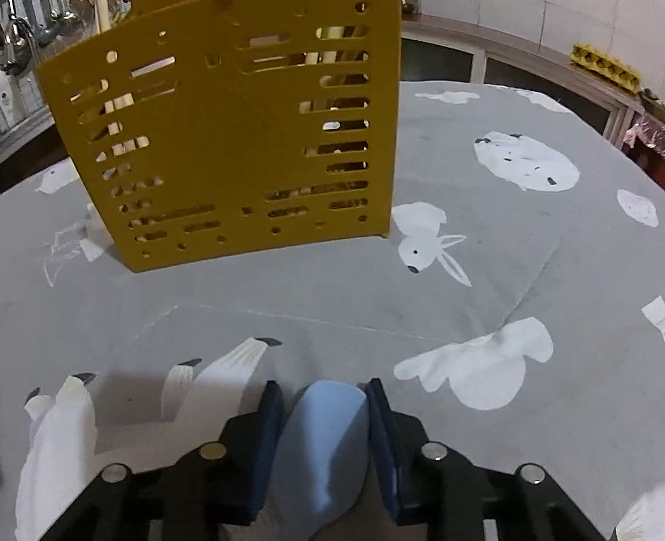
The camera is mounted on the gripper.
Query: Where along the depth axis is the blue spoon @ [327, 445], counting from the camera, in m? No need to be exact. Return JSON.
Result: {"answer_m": 0.10}
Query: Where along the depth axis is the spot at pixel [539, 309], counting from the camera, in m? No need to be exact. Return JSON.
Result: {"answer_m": 0.15}
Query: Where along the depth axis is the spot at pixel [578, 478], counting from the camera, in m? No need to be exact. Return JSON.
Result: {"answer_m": 0.09}
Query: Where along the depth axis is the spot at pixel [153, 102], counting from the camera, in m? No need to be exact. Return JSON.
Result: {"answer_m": 0.11}
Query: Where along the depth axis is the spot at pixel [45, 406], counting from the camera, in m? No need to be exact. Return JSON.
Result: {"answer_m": 0.11}
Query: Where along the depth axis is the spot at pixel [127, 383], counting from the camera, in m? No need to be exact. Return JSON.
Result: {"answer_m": 0.12}
